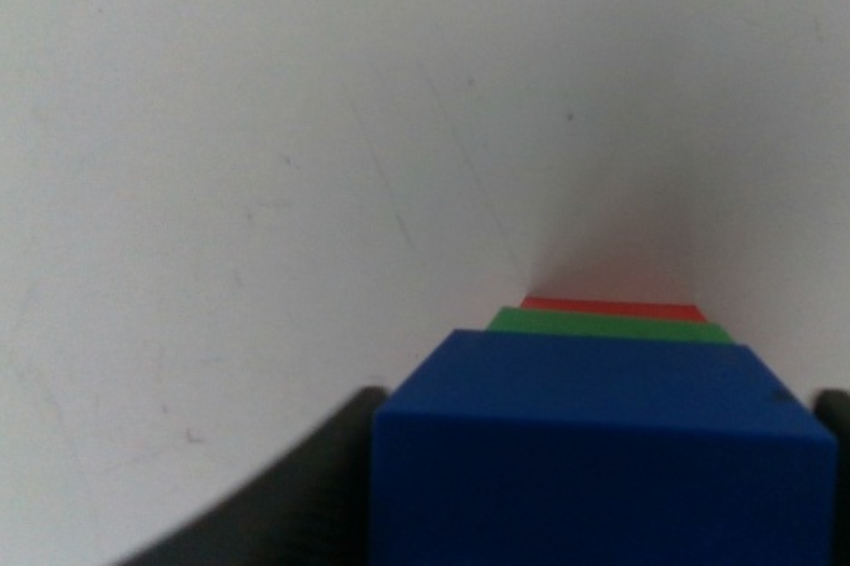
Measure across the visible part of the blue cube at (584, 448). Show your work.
Physical size ≈ 5.5 cm
Edge pixels: (373, 448), (836, 448)
Apparent size = 836 − 373 = 463 px
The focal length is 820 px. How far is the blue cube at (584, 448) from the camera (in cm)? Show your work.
Depth = focal length × physical size / apparent size = 820 × 5.5 / 463 = 9.7 cm
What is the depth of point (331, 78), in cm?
23.1
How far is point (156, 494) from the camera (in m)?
0.231
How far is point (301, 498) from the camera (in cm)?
8.6
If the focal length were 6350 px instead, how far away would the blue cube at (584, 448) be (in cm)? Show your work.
Depth = focal length × physical size / apparent size = 6350 × 5.5 / 463 = 75.4 cm
